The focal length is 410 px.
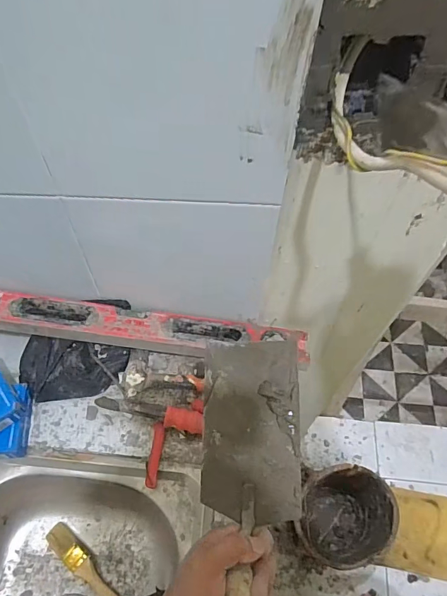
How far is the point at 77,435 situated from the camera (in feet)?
1.92

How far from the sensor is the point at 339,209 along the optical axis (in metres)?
0.50

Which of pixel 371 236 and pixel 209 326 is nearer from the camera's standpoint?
pixel 371 236

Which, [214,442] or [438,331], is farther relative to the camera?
[438,331]

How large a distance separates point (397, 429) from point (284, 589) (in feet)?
2.17

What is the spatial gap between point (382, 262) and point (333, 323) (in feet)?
0.52

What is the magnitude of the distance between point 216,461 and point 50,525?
418 millimetres

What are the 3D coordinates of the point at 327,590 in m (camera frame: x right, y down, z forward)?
(0.318, 0.888, 1.182)

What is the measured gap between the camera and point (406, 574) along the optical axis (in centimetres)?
121.7

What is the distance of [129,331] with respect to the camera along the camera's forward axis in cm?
63.0

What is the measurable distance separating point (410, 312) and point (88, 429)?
984 mm

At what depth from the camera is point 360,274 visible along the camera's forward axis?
599 mm

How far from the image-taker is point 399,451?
1.43 metres

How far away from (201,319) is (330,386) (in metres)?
0.38

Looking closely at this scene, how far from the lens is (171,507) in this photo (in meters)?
0.54

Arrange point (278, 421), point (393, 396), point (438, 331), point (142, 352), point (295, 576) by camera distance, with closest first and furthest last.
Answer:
point (278, 421), point (142, 352), point (295, 576), point (393, 396), point (438, 331)

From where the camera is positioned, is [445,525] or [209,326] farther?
[445,525]

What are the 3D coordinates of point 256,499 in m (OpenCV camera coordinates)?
(0.032, 0.192, 0.375)

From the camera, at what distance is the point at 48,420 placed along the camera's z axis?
59.4 cm

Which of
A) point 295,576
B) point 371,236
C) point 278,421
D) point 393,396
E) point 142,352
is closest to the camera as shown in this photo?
point 278,421

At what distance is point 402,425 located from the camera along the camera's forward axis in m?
1.47

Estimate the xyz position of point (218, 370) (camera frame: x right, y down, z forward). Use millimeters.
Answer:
(-5, 76, 418)

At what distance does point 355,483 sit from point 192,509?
0.92 meters
